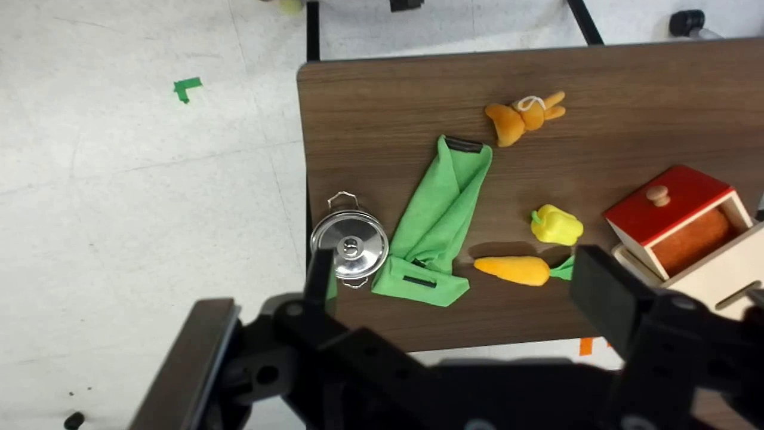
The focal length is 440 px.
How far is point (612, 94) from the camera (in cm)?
55.2
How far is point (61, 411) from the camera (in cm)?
171.9
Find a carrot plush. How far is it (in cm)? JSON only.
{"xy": [515, 270], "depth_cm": 63.1}
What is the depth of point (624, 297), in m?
0.132
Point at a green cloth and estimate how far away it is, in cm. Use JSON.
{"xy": [439, 221], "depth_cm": 59.6}
